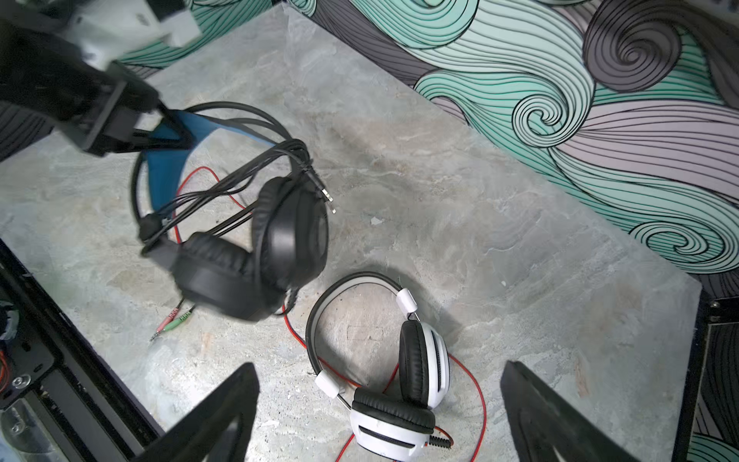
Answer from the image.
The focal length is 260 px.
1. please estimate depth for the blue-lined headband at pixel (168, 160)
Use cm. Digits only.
27.8
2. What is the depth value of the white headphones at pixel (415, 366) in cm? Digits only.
30.6
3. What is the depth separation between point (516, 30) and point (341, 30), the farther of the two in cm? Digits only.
22.1
